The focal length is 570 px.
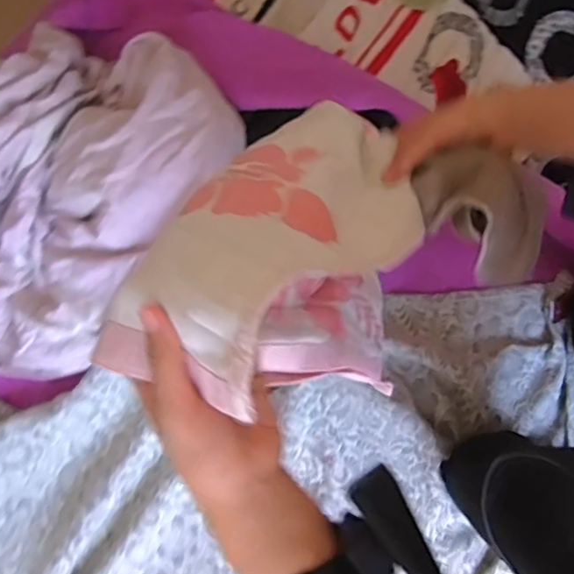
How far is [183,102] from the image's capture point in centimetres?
80.0

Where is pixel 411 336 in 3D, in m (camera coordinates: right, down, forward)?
(0.196, 0.075, 0.876)

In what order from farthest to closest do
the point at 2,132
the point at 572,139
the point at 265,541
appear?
the point at 2,132 → the point at 572,139 → the point at 265,541

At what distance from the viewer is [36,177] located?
0.875m

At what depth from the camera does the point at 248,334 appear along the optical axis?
28.9 cm

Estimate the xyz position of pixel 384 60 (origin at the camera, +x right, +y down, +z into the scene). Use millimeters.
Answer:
(161, -367, 907)

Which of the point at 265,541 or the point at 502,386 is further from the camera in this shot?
the point at 502,386

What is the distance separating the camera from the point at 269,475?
332 millimetres

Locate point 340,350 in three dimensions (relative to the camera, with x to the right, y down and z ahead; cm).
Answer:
(5.4, 6.1, 54.8)

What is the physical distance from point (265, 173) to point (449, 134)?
151 millimetres

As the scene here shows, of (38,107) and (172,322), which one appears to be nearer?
(172,322)

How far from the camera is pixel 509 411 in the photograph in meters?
0.859

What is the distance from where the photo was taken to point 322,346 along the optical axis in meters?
0.531

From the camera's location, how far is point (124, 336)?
0.352 m

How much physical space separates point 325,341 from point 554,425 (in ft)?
1.651

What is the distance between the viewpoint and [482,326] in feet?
2.841

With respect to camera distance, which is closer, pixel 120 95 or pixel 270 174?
pixel 270 174

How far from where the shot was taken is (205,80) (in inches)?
32.92

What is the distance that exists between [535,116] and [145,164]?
538 millimetres

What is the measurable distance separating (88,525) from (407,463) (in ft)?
1.578

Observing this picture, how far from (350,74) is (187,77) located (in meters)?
0.240

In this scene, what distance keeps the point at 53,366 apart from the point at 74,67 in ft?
1.494

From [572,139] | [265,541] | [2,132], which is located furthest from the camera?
[2,132]
